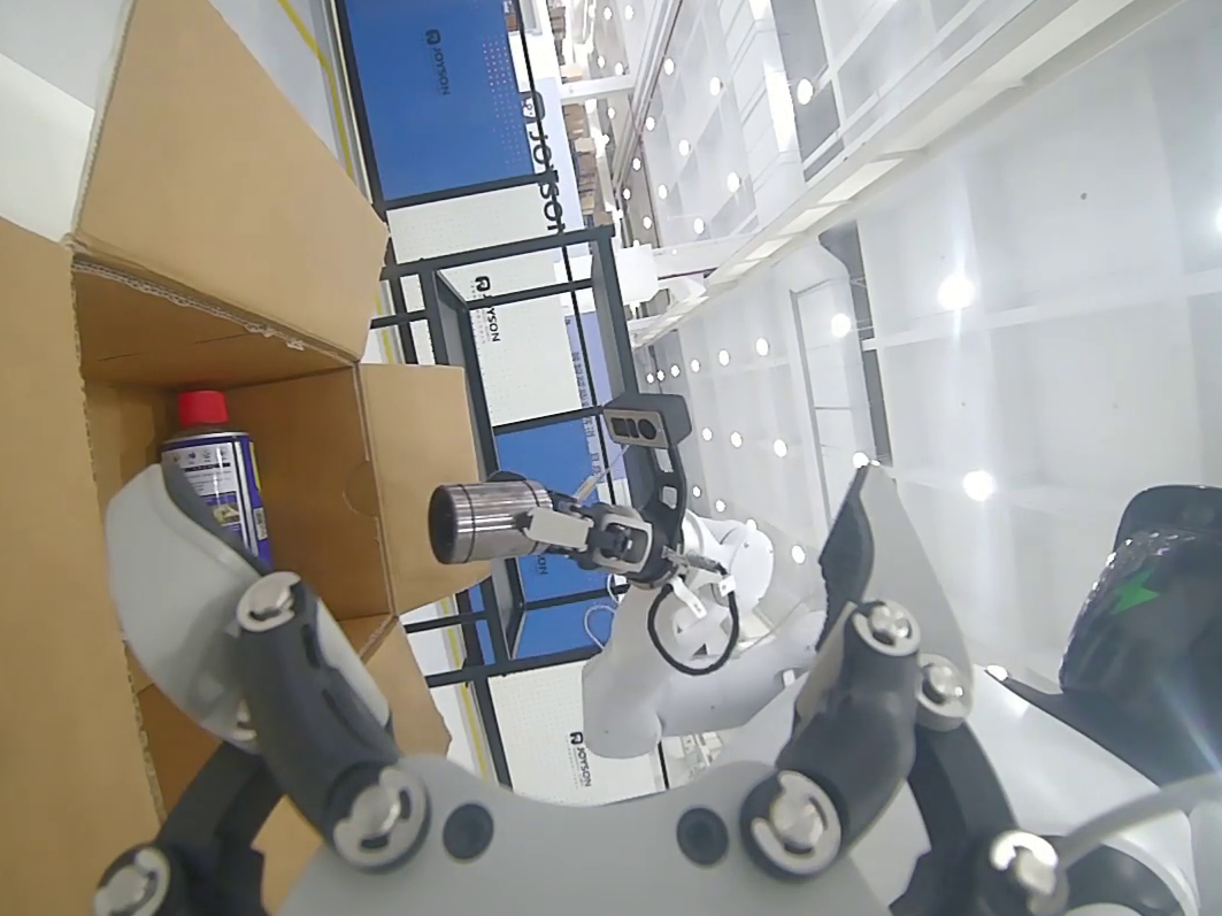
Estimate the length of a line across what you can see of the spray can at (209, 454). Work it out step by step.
Actual size ≈ 14.1 cm
Opposite edges: (177, 401), (269, 552)
Size in pixels = √((269 − 177)² + (552 − 401)²) = 177 px
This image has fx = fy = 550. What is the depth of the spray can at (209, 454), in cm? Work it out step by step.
Depth = focal length × actual size ÷ size in pixels = 550 × 14.1 ÷ 177 = 43.8 cm
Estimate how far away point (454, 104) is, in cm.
330.8
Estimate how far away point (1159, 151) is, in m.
3.130
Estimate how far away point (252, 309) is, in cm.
30.2
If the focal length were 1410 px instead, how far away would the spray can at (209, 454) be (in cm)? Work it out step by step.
Depth = focal length × actual size ÷ size in pixels = 1410 × 14.1 ÷ 177 = 112.3 cm
